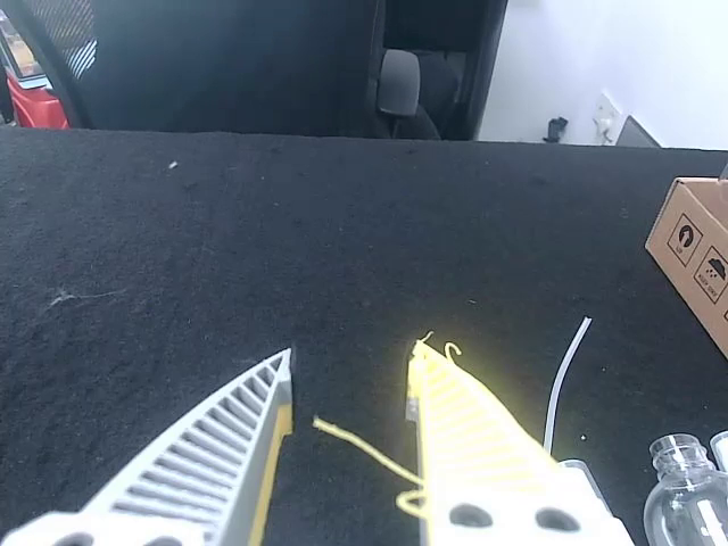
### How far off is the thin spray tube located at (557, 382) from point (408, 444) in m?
0.090

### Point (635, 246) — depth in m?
0.368

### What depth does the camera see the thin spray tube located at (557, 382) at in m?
0.273

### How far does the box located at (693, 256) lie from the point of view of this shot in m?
0.318

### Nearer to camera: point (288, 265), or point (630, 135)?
point (288, 265)

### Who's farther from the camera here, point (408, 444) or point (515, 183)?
point (515, 183)

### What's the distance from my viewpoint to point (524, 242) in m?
0.370

